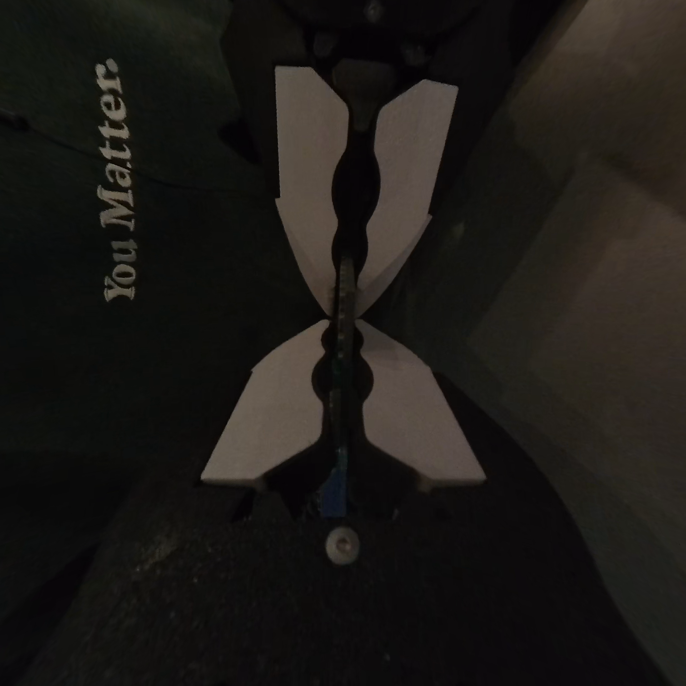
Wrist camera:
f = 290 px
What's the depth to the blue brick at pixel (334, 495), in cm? 14.6 cm
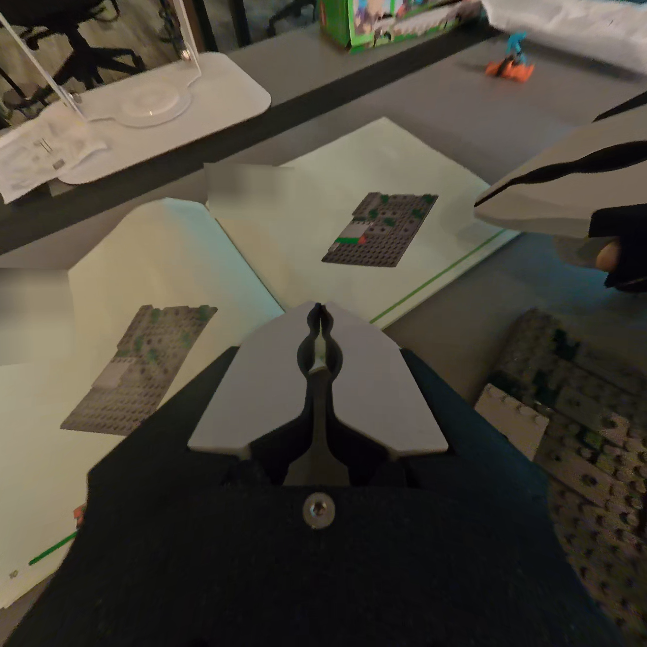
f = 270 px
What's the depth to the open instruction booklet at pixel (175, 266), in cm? 17.8 cm
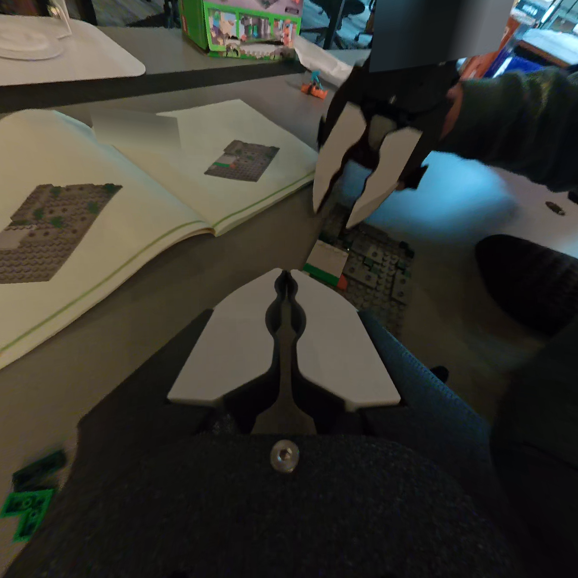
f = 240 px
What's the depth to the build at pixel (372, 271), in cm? 22.5 cm
